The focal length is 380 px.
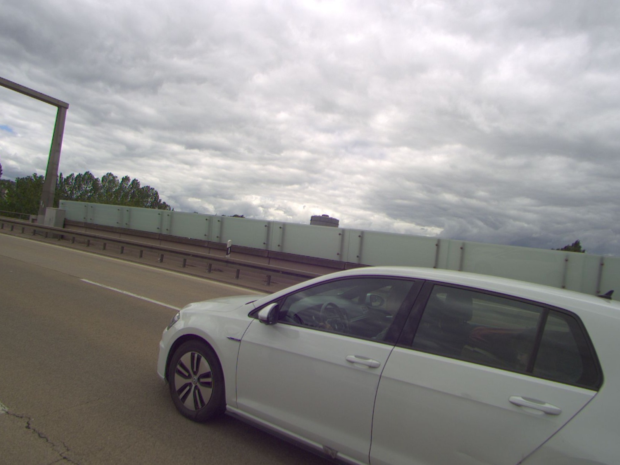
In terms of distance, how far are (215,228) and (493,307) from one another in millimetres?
13764

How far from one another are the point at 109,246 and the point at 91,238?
5.08 ft

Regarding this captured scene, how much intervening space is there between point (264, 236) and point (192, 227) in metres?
3.73

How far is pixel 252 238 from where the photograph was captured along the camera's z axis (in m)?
14.0

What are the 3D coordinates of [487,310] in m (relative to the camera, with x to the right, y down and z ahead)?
(1.10, 0.47, 2.34)

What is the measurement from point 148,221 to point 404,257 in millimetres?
11812

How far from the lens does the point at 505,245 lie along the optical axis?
9423 millimetres

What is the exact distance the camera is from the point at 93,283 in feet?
28.4

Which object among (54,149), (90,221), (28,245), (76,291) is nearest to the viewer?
(76,291)

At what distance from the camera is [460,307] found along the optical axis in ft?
7.87

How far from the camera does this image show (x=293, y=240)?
508 inches

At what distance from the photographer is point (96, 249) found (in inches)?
693

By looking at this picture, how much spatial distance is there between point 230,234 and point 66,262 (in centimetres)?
529

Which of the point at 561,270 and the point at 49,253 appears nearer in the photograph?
the point at 561,270

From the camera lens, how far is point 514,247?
935 centimetres

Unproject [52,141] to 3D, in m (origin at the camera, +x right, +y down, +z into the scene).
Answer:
(-14.77, -4.99, 22.37)

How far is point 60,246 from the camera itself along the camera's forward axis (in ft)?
57.1

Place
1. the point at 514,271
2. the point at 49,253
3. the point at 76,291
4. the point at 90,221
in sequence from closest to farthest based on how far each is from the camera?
1. the point at 76,291
2. the point at 514,271
3. the point at 49,253
4. the point at 90,221

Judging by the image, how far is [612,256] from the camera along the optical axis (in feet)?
27.3

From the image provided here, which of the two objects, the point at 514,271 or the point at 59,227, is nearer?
the point at 514,271

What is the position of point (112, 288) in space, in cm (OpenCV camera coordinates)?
(-419, 116, 818)

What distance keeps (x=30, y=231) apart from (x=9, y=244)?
9.11 meters

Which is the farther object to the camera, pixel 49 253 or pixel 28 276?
pixel 49 253
